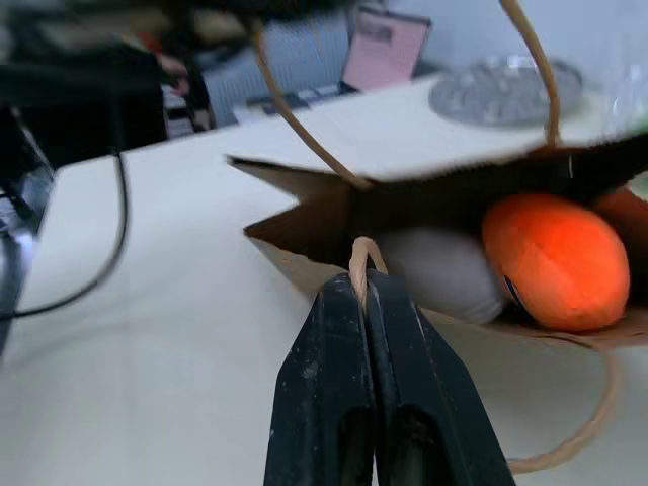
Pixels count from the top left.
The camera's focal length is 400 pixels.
Q1. camera to the twine handle @ (360,256) distance pls
(in cm)
A1. 9.5 centimetres

Q2. camera to the white egg toy @ (447,271) distance pls
(in cm)
A2. 23.5 centimetres

Q3. camera to point (410,334) distance pls
(in cm)
A3. 6.9 centimetres

Q4. camera to point (128,402) distance pls
(in cm)
A4. 26.5 centimetres

Q5. camera to point (406,355) distance pls
(in cm)
A5. 6.4 centimetres

Q6. camera to point (512,242) distance pls
(in cm)
A6. 20.0 centimetres

